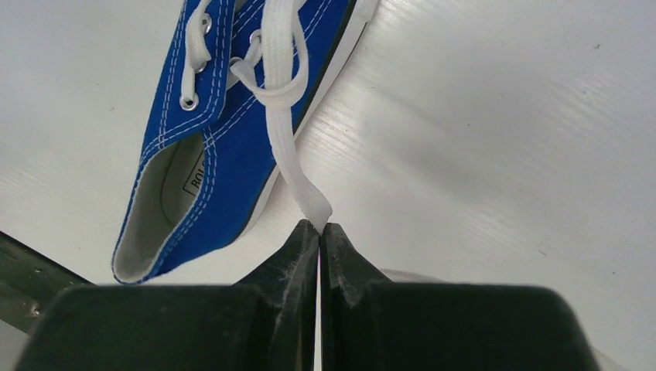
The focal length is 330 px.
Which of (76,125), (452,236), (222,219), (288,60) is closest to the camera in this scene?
(288,60)

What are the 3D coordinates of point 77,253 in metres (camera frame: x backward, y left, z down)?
(-0.314, 0.236, 0.066)

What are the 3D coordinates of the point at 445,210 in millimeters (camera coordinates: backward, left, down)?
(-220, -80, 18)

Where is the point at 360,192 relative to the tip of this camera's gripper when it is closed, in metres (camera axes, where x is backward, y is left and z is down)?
(-0.078, -0.027, -0.012)

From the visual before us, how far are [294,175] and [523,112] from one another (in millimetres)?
139

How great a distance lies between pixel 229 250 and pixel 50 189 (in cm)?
17.0

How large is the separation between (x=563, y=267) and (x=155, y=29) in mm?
308

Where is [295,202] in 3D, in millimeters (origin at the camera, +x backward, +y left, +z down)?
(-242, 22, 14)

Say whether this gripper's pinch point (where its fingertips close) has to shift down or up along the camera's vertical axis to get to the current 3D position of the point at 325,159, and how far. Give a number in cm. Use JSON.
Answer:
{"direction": "up", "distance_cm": 3.5}

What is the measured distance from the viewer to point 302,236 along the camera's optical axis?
0.394 feet

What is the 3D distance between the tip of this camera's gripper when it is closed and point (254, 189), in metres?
0.063

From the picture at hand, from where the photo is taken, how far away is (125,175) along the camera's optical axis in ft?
0.868

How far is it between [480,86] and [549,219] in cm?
9.6

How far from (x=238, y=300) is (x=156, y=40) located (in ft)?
0.748

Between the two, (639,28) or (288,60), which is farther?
(639,28)

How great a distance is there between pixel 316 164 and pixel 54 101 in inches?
8.17

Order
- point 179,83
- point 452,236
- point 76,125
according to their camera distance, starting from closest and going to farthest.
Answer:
point 179,83 < point 452,236 < point 76,125

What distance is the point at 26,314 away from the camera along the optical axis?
36.7cm

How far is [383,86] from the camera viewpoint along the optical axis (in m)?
0.197

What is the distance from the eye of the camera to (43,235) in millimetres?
314

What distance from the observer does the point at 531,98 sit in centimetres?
18.4

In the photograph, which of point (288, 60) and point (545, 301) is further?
point (288, 60)

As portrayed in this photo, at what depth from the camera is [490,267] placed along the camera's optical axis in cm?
23.0

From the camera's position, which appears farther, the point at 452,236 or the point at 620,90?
the point at 452,236

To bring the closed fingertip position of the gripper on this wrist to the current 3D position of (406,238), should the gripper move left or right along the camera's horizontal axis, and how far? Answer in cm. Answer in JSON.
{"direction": "right", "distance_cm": 5.9}

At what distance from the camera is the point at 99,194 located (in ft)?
0.914

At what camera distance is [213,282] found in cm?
29.2
